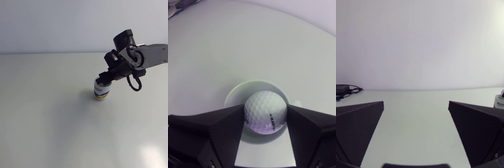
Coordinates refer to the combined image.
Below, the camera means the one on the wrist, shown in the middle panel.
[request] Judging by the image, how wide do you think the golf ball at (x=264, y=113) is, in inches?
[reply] about 2.0 in
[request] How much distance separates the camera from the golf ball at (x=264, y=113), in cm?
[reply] about 11.2 cm
